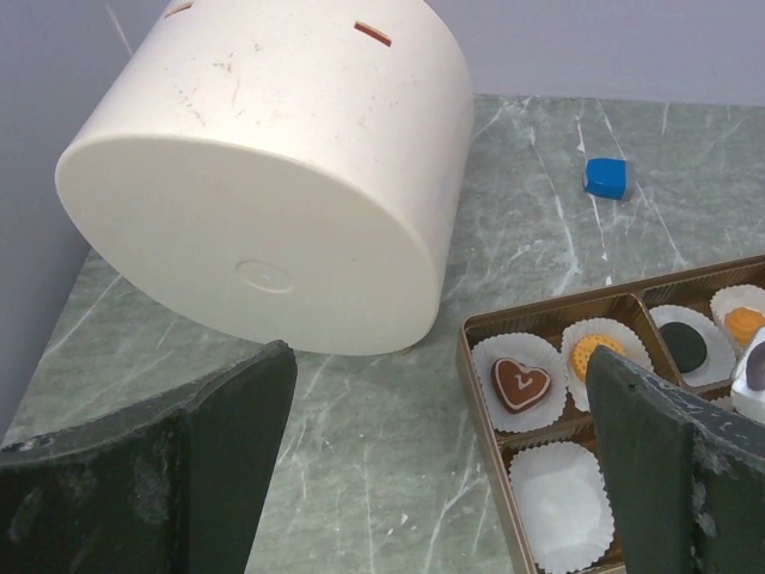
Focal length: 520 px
Input: To move the view from the heart located at (522, 382) over to the black round located at (684, 341), should the camera pan right or left?
Output: right
Input: To slide the heart located at (522, 382) horizontally in the image until it touches the black round located at (684, 341), which way does the heart located at (522, 382) move, left or right?
Output: right
